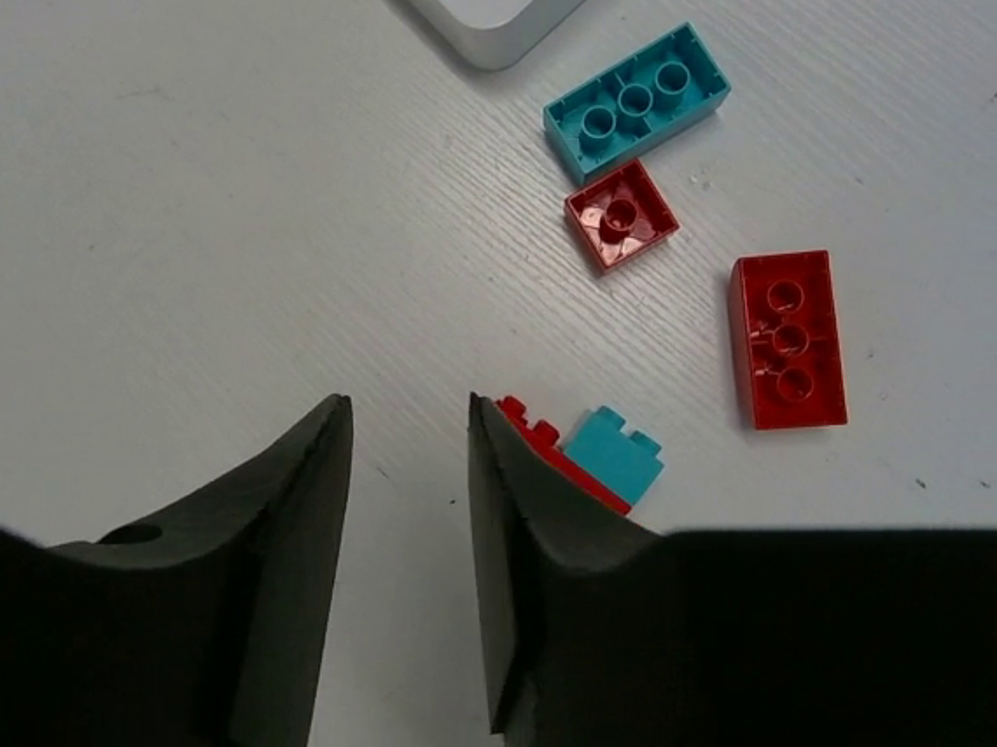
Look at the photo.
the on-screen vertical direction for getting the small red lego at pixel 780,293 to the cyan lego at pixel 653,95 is up
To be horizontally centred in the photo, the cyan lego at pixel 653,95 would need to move left.
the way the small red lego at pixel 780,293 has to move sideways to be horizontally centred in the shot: left.
